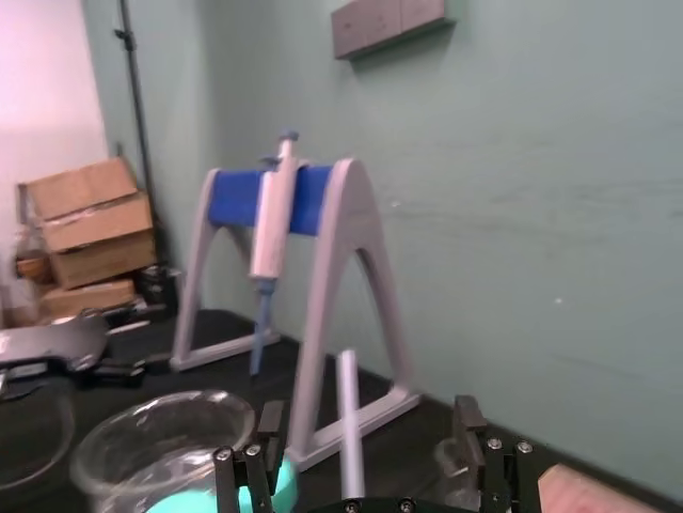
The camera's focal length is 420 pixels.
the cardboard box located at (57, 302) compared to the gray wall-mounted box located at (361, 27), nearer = The gray wall-mounted box
